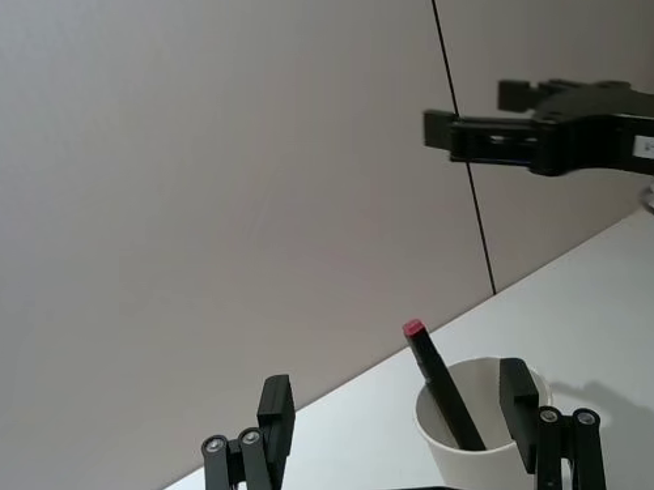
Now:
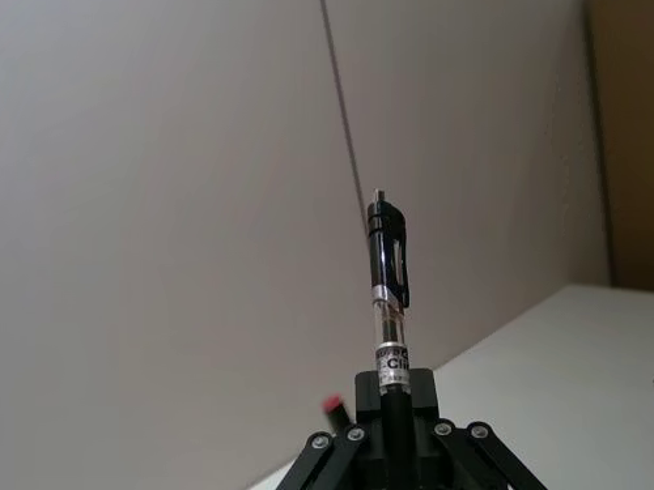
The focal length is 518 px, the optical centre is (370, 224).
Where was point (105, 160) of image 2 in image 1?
[196, 66]
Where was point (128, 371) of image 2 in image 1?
[232, 274]
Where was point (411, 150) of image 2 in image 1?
[532, 36]
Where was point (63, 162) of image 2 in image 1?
[155, 71]
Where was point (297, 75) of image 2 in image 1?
out of view
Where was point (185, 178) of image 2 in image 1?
[277, 81]
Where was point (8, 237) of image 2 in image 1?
[113, 148]
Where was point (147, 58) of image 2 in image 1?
out of view
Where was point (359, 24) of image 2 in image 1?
out of view
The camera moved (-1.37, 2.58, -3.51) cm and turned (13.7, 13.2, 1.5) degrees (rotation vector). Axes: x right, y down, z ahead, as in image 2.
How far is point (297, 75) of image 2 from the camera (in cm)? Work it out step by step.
In image 1: out of view, so can't triangulate
Depth by eye ~ 51.1 cm
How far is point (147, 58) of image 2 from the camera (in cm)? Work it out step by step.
In image 1: out of view, so can't triangulate
Depth by eye ~ 41.6 cm
